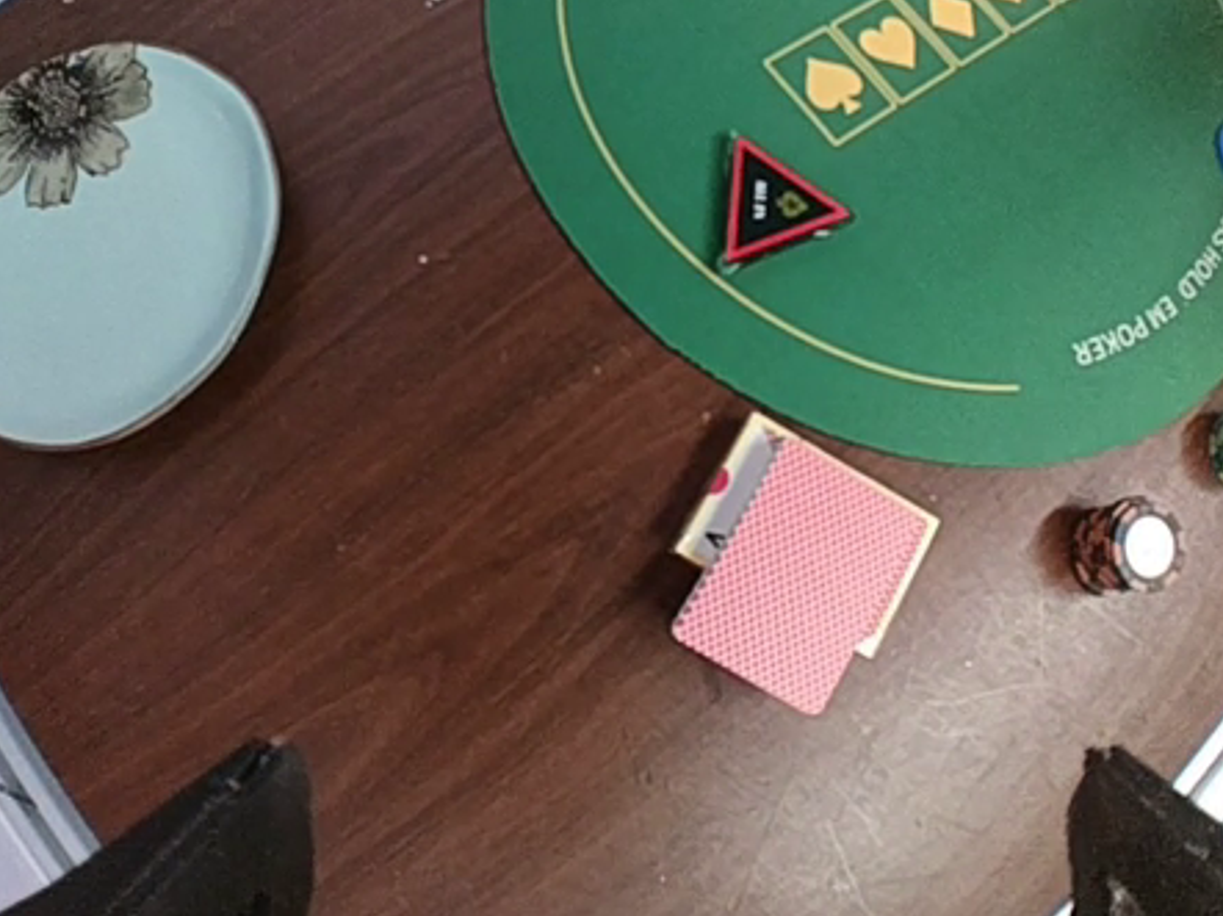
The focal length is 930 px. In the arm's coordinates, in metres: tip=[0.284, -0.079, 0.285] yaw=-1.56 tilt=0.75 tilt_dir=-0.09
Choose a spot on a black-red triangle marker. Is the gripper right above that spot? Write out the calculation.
Black-red triangle marker: pixel (776, 211)
Where the gripper would land: (615, 679)
Gap right in the image ≈ 0.066 m
Gap up in the image ≈ 0.199 m
Image right, in the arm's axes = (cos(yaw), sin(yaw)) = (cos(-1.56), sin(-1.56)) = (0.011, -1.000)
Image up, in the arm's axes = (-sin(yaw), cos(yaw)) = (1.000, 0.011)
Move = gap right × image right + gap up × image up = 0.066 × (0.011, -1.000) + 0.199 × (1.000, 0.011) = (0.200, -0.064) m
Goal = tip + move = (0.284, -0.079) + (0.200, -0.064) = (0.484, -0.143) m
Length of the move = √(0.200² + (-0.064)²) = 0.210 m
Lined up (within 0.02 m)? 0.210 ≥ 0.02, so no
